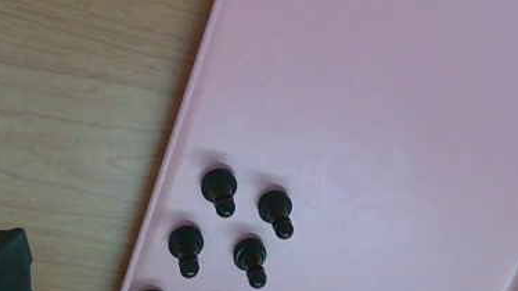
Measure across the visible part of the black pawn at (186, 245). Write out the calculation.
Real size ≈ 2.3 cm
Opposite edges: (186, 225), (186, 277)
Apparent size = 277 − 225 = 52 px
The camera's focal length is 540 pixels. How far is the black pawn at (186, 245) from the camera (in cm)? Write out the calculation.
Depth = focal length × real size ÷ apparent size = 540 × 2.3 ÷ 52 = 23.9 cm
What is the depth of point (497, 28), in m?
0.25
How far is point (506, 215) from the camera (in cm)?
28.9
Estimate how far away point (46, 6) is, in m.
0.20
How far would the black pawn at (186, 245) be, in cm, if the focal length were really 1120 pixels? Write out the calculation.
Depth = focal length × real size ÷ apparent size = 1120 × 2.3 ÷ 52 = 49.5 cm
